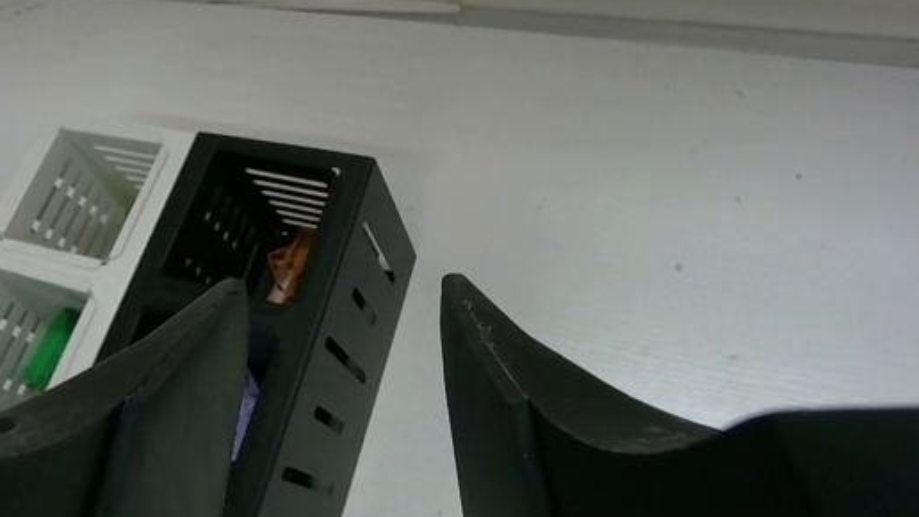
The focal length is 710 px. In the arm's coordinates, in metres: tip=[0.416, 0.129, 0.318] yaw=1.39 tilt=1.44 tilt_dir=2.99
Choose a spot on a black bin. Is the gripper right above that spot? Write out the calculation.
Black bin: pixel (244, 200)
Where the gripper would land: (479, 507)
Gap right in the picture ≈ -0.116 m
Gap up in the picture ≈ 0.163 m
Picture right, in the arm's axes = (cos(yaw), sin(yaw)) = (cos(1.39), sin(1.39)) = (0.180, 0.984)
Picture up, in the arm's axes = (-sin(yaw), cos(yaw)) = (-0.984, 0.180)
Move = gap right * picture right + gap up * picture up = -0.116 * (0.180, 0.984) + 0.163 * (-0.984, 0.180) = (-0.181, -0.085) m
New position = tip + move = (0.416, 0.129) + (-0.181, -0.085) = (0.235, 0.044) m
Distance to move = sqrt((-0.181)^2 + (-0.085)^2) = 0.200 m
Lined up (within 0.02 m)? 0.200 >= 0.02, so no
